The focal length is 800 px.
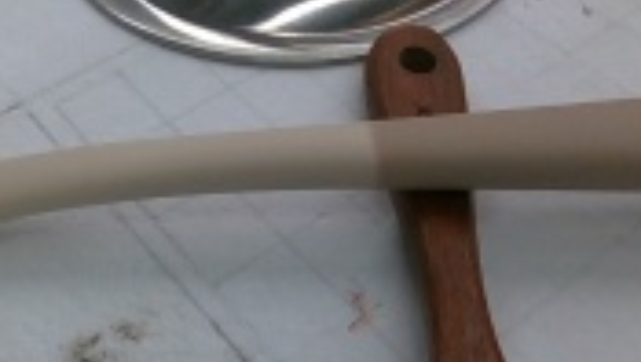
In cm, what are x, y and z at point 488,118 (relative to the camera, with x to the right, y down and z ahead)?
(3.4, -1.2, 17.1)

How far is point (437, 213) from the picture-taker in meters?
0.17

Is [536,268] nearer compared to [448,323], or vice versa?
[448,323]

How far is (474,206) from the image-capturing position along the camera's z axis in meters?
0.18

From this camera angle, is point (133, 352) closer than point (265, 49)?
Yes

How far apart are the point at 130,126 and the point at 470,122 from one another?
0.09 metres

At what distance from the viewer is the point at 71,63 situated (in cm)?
21.6

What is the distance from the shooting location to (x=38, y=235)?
0.18 m

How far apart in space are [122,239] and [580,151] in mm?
100

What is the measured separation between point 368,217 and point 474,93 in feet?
0.17

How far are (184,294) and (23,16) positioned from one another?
0.11m

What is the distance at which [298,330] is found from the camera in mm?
166

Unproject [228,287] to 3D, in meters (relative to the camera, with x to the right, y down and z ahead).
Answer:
(-0.020, 0.023, 0.172)

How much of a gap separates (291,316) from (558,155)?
6.4 centimetres

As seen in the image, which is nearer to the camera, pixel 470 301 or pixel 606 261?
pixel 470 301

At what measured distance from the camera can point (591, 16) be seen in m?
0.24

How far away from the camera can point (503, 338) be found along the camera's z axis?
168 millimetres

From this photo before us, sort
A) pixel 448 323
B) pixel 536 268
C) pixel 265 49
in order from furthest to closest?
pixel 265 49, pixel 536 268, pixel 448 323

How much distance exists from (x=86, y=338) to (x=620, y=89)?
0.15 metres

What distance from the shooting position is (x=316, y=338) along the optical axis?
165mm

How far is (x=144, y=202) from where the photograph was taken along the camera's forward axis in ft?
0.61

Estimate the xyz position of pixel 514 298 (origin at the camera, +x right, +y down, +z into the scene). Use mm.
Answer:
(41, 26, 174)

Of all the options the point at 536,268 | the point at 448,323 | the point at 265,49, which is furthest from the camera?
the point at 265,49
